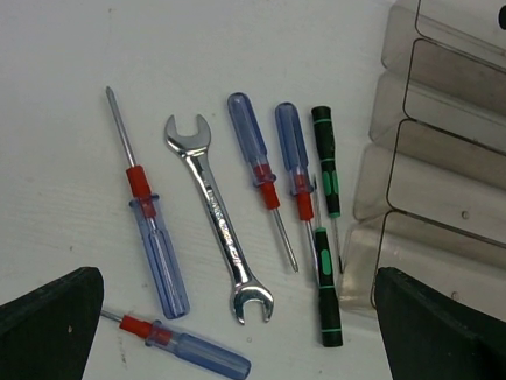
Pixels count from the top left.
If the picture were mirrored vertically, on which side of the blue-and-red screwdriver near <287, 114> would the silver wrench near <190, 149> show up, left or right? Left.
To help a person at the camera spot the blue-and-red screwdriver near <287, 114>, should I tell them it's left or right of the silver wrench near <190, 149>? Right.
